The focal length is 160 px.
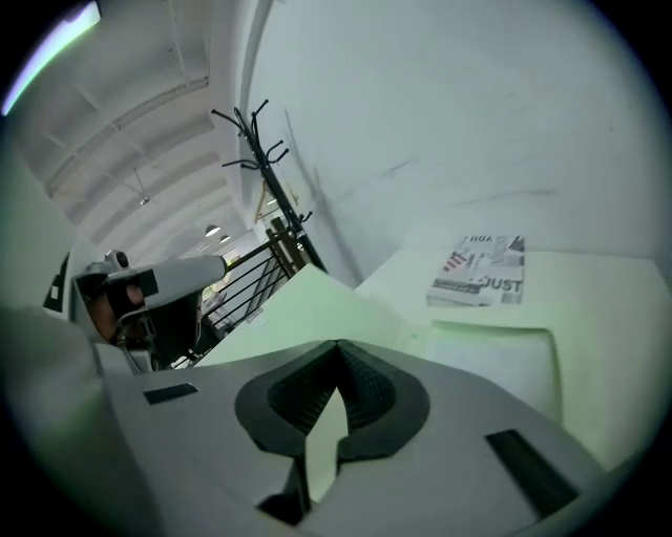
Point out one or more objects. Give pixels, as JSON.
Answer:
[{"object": "folder", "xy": [305, 315]}]

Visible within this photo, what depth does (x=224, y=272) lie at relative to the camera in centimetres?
12.9

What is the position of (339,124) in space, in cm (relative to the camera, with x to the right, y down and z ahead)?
(1.5, -52.6, 48.2)

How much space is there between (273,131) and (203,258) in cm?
117.1

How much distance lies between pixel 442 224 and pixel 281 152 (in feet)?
3.441

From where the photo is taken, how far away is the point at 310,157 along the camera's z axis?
731mm

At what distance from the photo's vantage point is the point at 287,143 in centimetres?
79.7

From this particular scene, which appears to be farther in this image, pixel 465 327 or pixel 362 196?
pixel 362 196

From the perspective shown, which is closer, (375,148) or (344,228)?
(375,148)

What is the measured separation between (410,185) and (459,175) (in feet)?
0.503

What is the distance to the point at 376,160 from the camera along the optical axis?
1.562ft

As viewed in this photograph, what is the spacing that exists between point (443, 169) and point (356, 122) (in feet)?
1.088

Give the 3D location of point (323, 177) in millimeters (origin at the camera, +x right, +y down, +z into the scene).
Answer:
(-60, -439, 745)

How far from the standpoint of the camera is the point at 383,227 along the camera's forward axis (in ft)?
2.067

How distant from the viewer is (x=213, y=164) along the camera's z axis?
11.049 feet

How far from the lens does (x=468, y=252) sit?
327mm

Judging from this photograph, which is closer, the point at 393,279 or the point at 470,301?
the point at 470,301

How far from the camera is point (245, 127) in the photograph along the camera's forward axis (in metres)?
0.576
